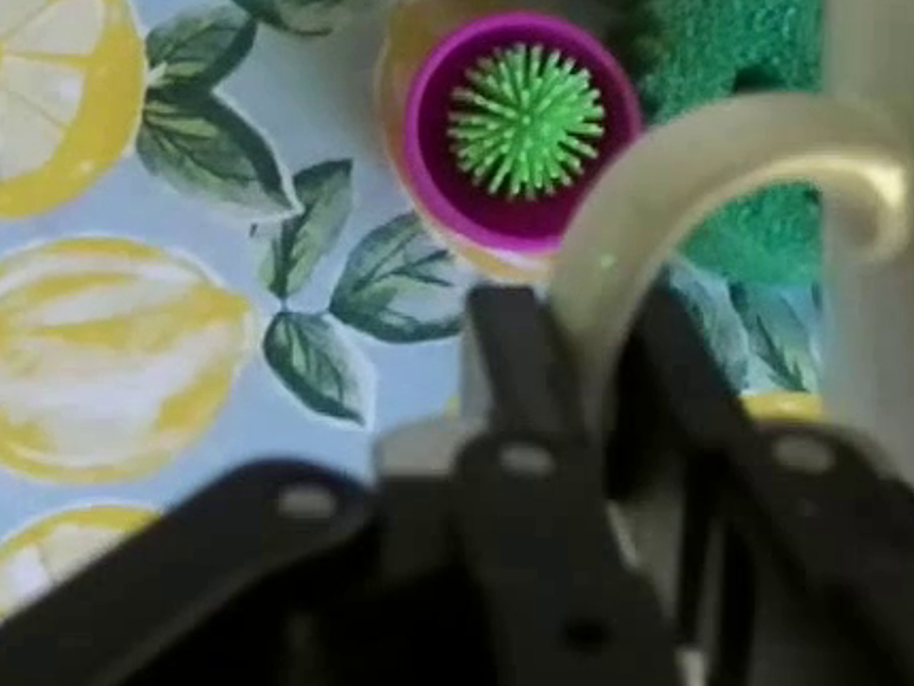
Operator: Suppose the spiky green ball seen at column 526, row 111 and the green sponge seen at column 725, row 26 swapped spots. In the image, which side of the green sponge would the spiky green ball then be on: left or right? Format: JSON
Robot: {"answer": "right"}
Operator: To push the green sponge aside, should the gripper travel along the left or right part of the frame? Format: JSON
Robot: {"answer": "right"}
